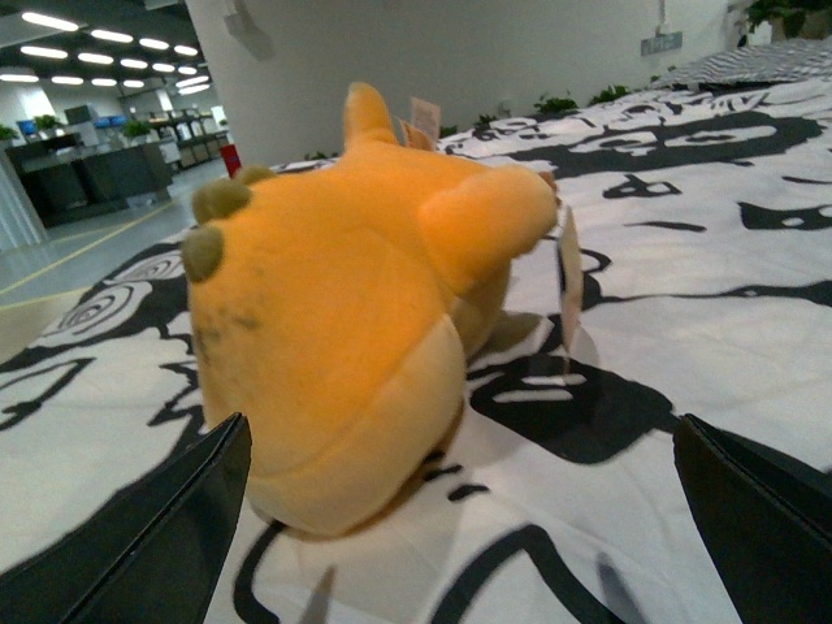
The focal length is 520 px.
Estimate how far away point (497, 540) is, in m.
0.17
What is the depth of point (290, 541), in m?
0.18
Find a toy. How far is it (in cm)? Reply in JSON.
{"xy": [351, 298], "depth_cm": 17.2}
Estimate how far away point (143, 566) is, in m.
0.07
